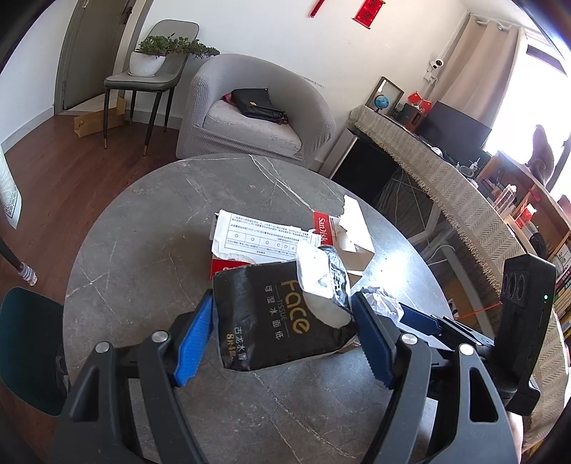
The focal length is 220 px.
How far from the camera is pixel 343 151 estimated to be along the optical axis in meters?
1.450

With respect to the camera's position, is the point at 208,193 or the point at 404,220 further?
the point at 404,220

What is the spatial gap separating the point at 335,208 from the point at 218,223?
0.748ft

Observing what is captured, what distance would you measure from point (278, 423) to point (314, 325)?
0.080 metres

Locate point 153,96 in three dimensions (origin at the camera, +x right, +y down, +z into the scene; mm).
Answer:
(-933, -1006, 1130)

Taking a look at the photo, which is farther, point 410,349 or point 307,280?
point 307,280

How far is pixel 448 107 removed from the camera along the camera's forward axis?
1.060 meters

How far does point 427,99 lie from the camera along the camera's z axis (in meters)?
1.256

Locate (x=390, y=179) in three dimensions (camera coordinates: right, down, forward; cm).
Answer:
(86.3, -45.9, 157.3)

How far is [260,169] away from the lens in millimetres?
310

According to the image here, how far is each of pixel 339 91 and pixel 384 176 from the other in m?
0.743

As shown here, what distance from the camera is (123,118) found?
1.090 m

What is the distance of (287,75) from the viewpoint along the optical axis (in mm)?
1120

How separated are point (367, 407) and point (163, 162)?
1.300 metres

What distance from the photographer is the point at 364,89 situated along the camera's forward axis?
1.298 meters

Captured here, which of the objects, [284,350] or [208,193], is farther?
[208,193]

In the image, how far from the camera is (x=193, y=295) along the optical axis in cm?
14.5

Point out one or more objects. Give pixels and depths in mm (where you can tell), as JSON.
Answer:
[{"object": "grey marble table", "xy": [142, 250], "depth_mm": 147}, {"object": "red SanDisk box", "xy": [321, 228]}, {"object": "printed white sheet", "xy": [260, 239], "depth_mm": 144}, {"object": "tissue pack", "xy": [281, 317], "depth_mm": 101}]
